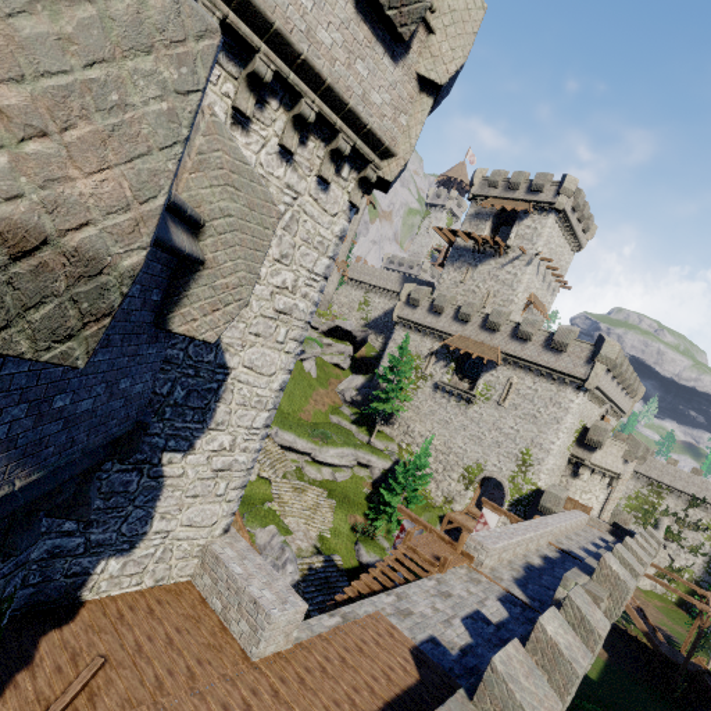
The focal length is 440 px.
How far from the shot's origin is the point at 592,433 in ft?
119

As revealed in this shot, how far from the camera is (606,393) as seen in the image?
37.8m

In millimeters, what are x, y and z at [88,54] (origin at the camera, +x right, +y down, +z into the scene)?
(-1042, -1168, 1861)

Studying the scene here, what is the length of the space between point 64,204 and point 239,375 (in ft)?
24.1

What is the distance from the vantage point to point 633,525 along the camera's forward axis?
5827 centimetres

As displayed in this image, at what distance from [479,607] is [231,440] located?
10.1 m

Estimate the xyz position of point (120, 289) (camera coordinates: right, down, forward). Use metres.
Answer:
(-1.15, -0.31, 2.24)

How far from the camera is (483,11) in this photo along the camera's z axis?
945cm

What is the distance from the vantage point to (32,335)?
2154mm

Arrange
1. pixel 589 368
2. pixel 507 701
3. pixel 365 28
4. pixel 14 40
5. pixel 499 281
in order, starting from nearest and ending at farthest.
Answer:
pixel 14 40
pixel 507 701
pixel 365 28
pixel 589 368
pixel 499 281

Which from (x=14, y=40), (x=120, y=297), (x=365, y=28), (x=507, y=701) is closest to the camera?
(x=14, y=40)

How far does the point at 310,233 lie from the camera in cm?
929

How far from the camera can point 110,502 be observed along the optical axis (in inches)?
313

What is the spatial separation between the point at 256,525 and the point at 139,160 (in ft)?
94.9

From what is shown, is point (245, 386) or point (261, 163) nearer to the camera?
point (261, 163)

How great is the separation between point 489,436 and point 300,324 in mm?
31927

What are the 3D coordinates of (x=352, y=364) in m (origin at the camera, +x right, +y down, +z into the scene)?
(-0.36, 1.36, 58.12)

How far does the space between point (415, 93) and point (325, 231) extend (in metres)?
3.42

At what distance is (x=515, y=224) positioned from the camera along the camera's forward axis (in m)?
46.9

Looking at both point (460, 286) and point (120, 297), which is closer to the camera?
point (120, 297)

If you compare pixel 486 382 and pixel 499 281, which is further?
pixel 499 281

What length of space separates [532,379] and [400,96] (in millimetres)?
31739

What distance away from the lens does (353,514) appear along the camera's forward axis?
1307 inches
